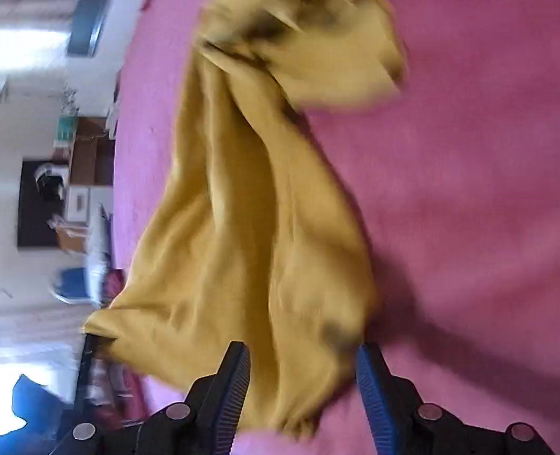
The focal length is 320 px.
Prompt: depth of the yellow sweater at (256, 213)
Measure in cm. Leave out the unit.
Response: 23.8

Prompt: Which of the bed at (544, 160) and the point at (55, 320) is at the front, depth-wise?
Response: bed at (544, 160)

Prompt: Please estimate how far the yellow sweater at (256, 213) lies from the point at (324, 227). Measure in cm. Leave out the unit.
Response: 7.0

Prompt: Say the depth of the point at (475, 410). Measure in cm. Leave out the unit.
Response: 10.5

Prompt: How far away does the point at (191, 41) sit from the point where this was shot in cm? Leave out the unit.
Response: 42.8

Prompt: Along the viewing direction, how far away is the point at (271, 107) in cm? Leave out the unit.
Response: 22.6

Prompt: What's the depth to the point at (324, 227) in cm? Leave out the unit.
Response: 18.4

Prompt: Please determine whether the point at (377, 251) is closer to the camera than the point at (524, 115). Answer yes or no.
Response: No

